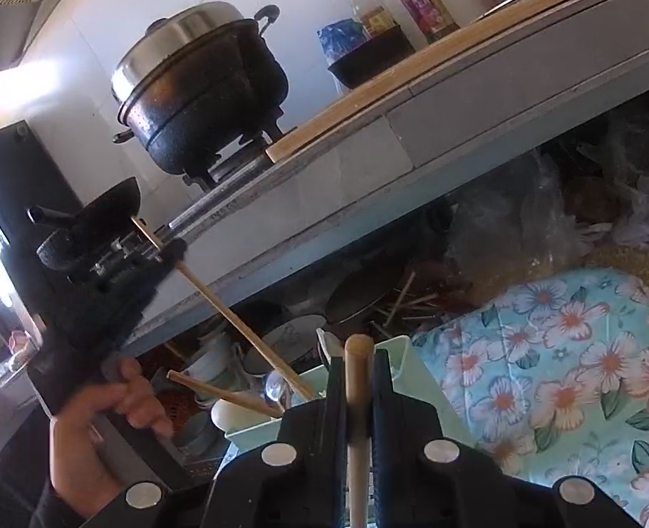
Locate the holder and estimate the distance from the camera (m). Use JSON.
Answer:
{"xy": [402, 362], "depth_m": 0.294}

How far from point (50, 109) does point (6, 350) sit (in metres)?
0.78

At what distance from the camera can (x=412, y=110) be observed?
0.36m

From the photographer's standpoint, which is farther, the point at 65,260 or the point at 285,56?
the point at 285,56

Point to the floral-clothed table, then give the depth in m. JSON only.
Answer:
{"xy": [608, 396], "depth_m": 0.296}

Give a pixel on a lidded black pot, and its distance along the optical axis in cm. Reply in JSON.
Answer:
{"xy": [199, 90], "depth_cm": 58.5}

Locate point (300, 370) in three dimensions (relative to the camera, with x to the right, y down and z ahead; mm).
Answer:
(-37, 164, 666)

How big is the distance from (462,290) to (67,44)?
1.23 m

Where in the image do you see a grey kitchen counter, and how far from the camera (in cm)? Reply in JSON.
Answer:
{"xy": [502, 97], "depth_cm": 33.0}

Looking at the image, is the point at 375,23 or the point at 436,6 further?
the point at 375,23

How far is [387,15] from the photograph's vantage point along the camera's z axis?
743mm

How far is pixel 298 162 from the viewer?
406 mm

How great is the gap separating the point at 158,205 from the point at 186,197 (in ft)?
0.35

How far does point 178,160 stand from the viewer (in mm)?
648

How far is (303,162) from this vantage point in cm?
40.5

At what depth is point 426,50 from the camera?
1.182ft

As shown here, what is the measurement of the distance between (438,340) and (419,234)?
408 millimetres

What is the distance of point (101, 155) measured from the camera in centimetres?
114.5

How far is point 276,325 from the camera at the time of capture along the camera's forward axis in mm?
1030

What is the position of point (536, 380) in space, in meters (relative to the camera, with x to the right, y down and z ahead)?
(0.193, 0.108, 0.359)

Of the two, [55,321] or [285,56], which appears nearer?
[55,321]
